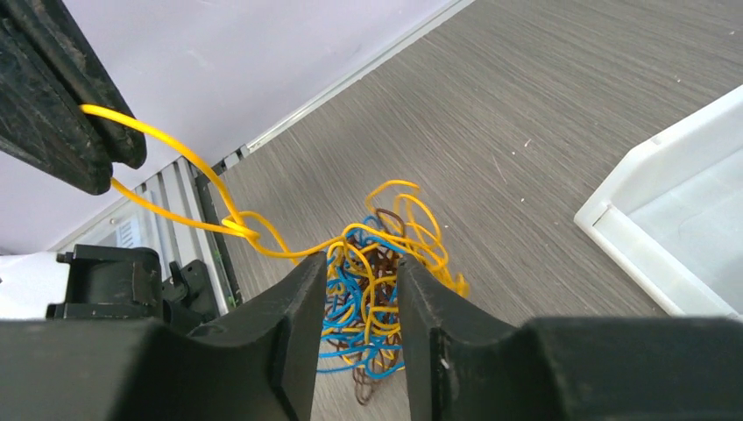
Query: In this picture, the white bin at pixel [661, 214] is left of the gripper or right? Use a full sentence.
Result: The white bin at pixel [661, 214] lies to the gripper's right.
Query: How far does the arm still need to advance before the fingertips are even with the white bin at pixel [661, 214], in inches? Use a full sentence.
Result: The white bin at pixel [661, 214] lies ahead of the gripper tips, along the gripper axis, by 4.2 inches.
